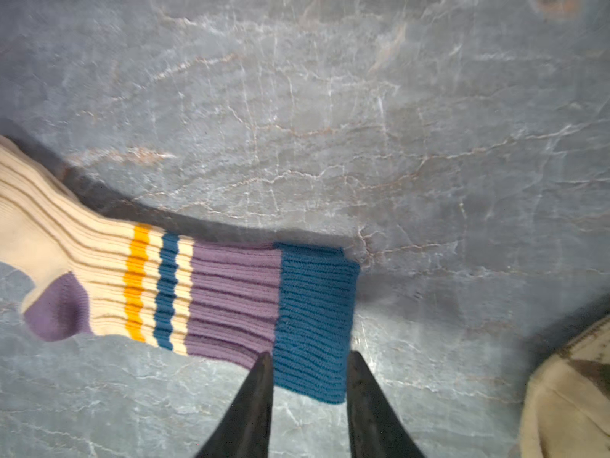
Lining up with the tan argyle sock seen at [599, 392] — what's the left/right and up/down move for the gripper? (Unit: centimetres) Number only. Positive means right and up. [12.8, -2.5]
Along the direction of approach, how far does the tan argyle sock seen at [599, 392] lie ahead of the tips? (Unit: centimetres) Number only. 0.9
